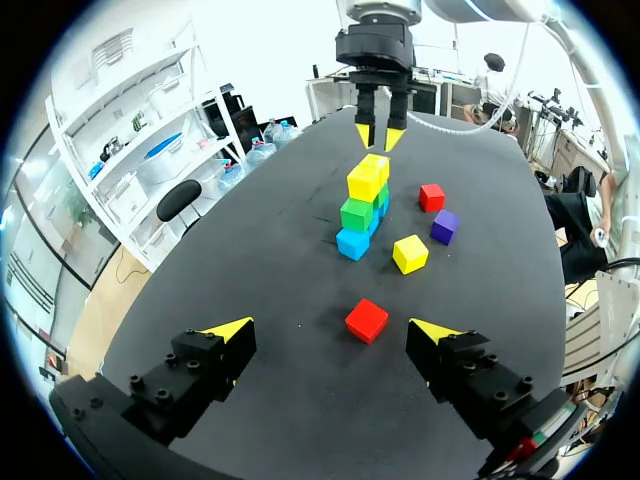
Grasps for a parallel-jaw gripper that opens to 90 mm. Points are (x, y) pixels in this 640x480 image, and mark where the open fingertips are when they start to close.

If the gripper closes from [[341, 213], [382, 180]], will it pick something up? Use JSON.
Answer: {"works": false, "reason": "finger_hits_object"}

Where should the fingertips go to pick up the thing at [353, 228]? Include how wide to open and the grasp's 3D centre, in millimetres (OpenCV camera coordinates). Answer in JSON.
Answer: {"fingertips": [[339, 184], [391, 208]], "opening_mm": 81, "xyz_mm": [42, -61, 252]}

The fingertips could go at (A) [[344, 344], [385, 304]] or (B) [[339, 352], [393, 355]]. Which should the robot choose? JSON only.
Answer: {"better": "A", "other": "slips"}

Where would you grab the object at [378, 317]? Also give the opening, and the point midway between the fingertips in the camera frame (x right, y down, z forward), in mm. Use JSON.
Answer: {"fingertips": [[346, 311], [388, 338]], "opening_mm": 54, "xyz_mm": [39, 83, 204]}

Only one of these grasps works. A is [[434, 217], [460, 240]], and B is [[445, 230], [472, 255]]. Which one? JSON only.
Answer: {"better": "A", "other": "finger_hits_object"}

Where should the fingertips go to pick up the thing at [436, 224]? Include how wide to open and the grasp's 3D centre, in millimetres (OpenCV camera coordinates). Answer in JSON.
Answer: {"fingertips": [[427, 223], [459, 240]], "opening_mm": 53, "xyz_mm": [158, -18, 262]}

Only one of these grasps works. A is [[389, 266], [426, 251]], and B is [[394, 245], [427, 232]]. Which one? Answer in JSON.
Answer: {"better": "A", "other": "slips"}

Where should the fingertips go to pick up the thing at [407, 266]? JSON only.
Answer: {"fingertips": [[381, 270], [432, 247]]}

